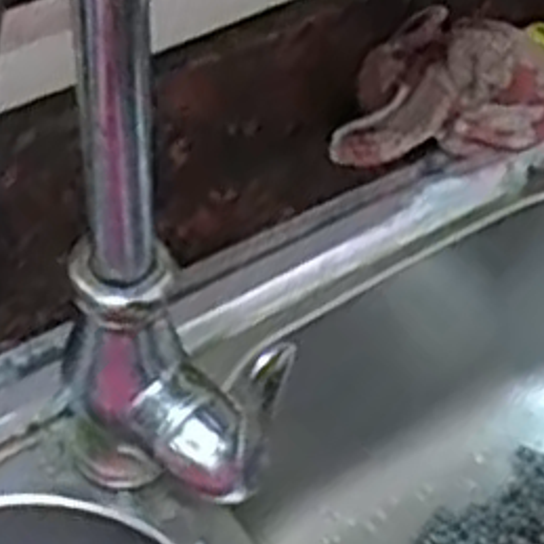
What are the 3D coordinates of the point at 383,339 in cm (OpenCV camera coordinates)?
(7.8, 4.7, 87.9)

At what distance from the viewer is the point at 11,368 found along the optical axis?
602 mm

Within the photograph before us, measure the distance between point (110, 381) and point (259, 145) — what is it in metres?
0.242

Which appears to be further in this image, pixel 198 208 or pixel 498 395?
pixel 498 395

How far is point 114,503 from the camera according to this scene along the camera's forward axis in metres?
0.562

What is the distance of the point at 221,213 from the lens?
0.696 meters

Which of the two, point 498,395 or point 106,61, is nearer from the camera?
point 106,61

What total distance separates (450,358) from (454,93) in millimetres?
213

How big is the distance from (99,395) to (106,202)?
0.108m

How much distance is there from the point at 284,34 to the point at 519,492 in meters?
0.318

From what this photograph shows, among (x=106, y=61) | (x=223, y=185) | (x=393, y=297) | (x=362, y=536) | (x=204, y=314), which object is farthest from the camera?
(x=393, y=297)

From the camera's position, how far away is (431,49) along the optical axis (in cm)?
73.7

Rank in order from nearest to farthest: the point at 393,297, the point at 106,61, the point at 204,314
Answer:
the point at 106,61 < the point at 204,314 < the point at 393,297

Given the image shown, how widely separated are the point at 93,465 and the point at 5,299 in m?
0.112

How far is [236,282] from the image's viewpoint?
0.639 m

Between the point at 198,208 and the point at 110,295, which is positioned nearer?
the point at 110,295

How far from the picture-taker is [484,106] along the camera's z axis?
74.1 centimetres

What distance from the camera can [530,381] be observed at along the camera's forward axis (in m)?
0.861

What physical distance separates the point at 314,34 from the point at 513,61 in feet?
0.388

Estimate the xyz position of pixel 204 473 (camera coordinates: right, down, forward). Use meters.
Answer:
(-0.027, 0.082, 0.507)

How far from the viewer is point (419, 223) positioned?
711 mm

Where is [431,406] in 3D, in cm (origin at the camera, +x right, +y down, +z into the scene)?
(11.2, 9.4, 88.4)

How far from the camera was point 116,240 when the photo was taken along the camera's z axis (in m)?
0.453
